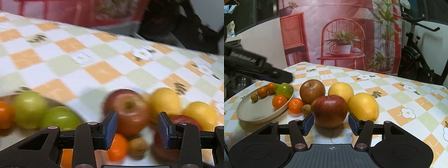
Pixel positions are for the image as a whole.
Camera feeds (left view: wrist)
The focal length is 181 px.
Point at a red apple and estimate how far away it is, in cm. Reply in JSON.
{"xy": [128, 111], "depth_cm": 21.9}
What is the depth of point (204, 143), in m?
0.096
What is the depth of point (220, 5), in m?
1.293
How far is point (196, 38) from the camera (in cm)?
124.1
